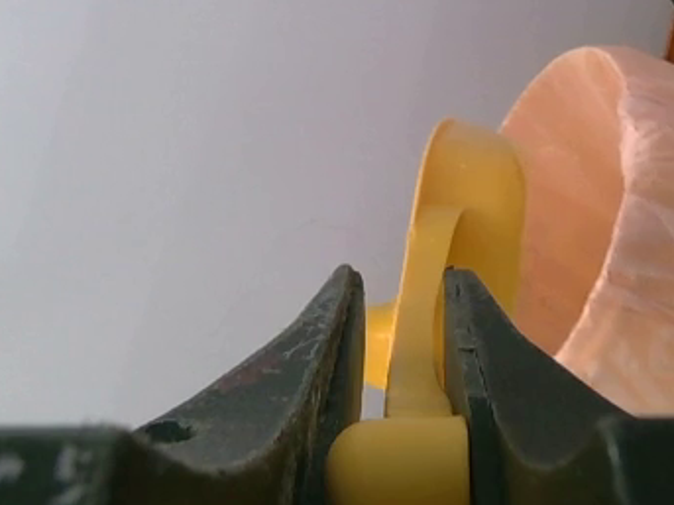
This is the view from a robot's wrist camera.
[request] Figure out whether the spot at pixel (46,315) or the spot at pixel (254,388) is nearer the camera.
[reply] The spot at pixel (254,388)
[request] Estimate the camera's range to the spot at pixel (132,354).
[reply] 30.6 inches
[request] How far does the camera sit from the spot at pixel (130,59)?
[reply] 28.2 inches
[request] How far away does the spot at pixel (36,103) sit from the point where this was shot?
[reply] 28.2 inches
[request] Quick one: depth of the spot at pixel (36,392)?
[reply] 30.4 inches
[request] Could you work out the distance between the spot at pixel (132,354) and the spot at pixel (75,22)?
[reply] 12.4 inches
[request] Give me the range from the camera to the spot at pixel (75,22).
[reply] 27.7 inches
